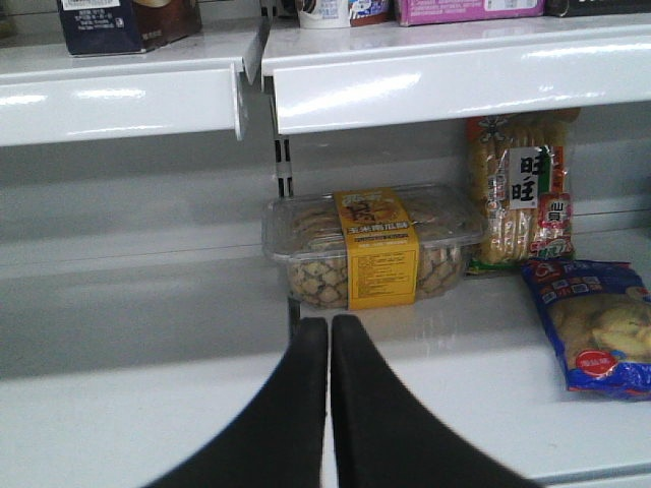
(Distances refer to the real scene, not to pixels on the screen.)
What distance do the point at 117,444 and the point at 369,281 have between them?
0.270 metres

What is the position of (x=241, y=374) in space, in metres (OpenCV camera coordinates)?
(-0.081, 0.140, 0.479)

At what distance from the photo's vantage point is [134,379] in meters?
0.482

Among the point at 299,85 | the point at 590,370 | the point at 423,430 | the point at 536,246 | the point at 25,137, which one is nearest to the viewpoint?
the point at 423,430

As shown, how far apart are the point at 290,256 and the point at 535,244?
29.1cm

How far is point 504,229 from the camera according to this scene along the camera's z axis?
58.1 cm

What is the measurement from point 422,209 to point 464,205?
1.92 inches

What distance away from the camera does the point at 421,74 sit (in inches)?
8.73

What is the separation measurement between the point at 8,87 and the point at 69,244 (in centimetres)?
46.7

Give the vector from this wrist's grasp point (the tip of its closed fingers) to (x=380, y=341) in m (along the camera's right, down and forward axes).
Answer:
(0.054, 0.083, 0.383)

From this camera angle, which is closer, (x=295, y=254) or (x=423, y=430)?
(x=423, y=430)

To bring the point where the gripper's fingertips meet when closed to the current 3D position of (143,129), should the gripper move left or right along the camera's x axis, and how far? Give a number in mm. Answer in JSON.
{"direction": "left", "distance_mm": 88}

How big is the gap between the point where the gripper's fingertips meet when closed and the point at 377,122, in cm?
13.3

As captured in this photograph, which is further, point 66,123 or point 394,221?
point 394,221

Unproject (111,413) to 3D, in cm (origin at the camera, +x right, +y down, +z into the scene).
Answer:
(-19.0, 16.3, 44.5)

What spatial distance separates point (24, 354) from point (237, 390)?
0.805 ft

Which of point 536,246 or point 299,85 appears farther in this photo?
point 536,246

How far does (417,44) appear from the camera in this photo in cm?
23.0

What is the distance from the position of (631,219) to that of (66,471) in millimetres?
706

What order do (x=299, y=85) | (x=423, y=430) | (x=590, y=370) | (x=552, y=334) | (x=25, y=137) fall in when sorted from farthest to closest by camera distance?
(x=552, y=334)
(x=590, y=370)
(x=25, y=137)
(x=299, y=85)
(x=423, y=430)

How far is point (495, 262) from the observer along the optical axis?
0.589m

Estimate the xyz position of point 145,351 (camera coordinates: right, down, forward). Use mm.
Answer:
(-186, 127, 520)

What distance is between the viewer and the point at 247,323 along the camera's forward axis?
0.550 m

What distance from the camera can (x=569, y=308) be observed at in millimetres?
478

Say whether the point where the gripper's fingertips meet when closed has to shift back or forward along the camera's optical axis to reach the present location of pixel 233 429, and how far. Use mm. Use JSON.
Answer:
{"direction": "back", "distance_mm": 48}

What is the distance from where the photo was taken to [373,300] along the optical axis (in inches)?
21.21

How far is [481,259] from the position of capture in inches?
23.28
